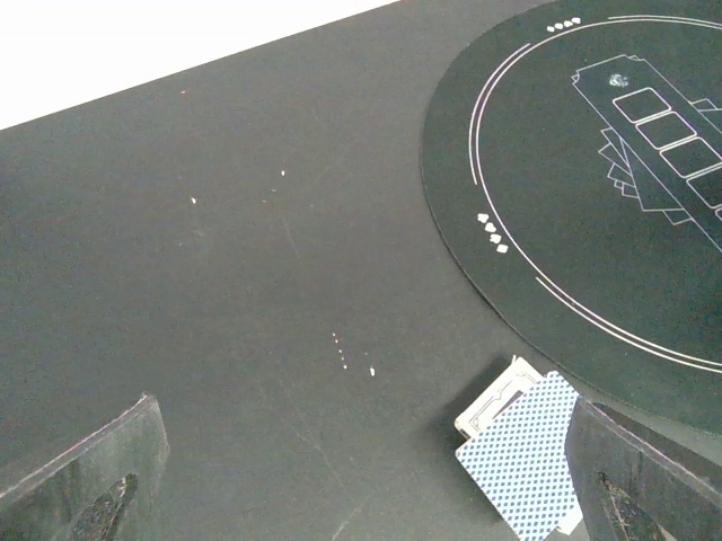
| the spot at pixel (177,480)/the counter at (227,283) farther from lens | the counter at (227,283) |
| Euclidean the spot at pixel (447,153)–the counter at (227,283) | 22.9cm |
| estimated depth of the spot at pixel (447,153) | 41.1cm |
